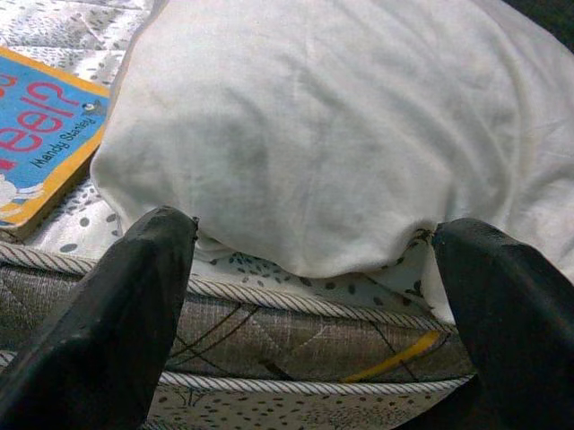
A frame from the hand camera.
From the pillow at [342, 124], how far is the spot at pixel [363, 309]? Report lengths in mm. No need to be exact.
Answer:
about 126 mm
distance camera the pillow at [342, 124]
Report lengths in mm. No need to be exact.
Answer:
about 185 mm
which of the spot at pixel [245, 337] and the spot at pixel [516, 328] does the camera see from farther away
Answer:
the spot at pixel [245, 337]
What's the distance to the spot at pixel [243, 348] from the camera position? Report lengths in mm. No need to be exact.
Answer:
about 237 mm
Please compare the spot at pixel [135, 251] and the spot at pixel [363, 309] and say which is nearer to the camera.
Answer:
the spot at pixel [135, 251]
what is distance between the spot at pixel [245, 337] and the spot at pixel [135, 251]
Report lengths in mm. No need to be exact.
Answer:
about 179 mm
